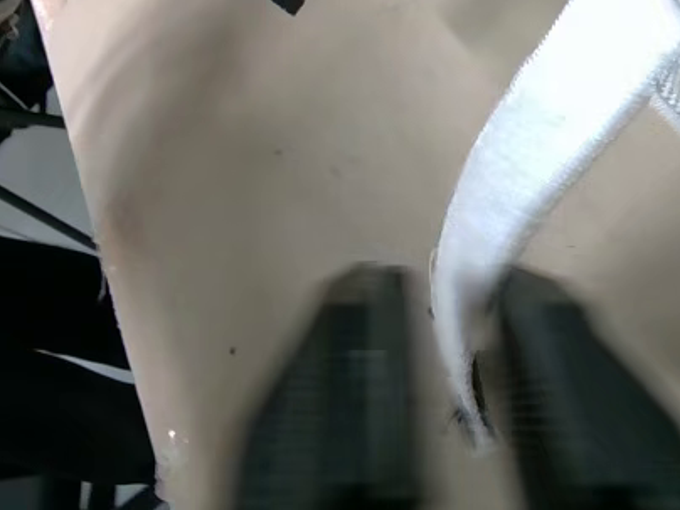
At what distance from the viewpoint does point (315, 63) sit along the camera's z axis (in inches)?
8.29

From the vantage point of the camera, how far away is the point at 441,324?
0.09m

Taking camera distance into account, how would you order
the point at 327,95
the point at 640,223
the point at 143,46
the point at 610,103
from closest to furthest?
1. the point at 610,103
2. the point at 640,223
3. the point at 327,95
4. the point at 143,46

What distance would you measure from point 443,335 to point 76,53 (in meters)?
0.31

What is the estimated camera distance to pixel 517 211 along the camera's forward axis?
7.6cm

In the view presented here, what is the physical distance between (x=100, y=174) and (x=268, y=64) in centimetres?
10.1

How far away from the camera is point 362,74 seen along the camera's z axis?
19.5cm

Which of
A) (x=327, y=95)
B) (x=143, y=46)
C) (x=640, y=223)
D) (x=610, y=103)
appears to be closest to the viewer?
(x=610, y=103)

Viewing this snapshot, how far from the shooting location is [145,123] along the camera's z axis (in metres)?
0.27

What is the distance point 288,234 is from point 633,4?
0.458 feet

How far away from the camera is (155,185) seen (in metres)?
0.25

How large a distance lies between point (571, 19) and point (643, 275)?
0.07m

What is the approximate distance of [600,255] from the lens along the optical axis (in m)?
0.13

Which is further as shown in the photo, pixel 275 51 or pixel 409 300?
pixel 275 51

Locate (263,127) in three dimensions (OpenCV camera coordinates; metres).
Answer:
(-0.025, -0.043, 0.218)

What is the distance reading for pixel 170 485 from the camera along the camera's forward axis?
0.20m

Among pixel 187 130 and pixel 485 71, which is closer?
pixel 485 71

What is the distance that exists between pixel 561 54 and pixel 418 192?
0.10 m

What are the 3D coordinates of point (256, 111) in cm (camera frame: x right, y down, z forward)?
(-2.8, -4.9, 22.3)

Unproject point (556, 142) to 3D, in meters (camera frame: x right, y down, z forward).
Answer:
(0.024, -0.013, 0.072)

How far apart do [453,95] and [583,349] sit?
0.11 meters

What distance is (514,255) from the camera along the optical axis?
0.262ft

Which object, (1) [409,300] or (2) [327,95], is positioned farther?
(2) [327,95]
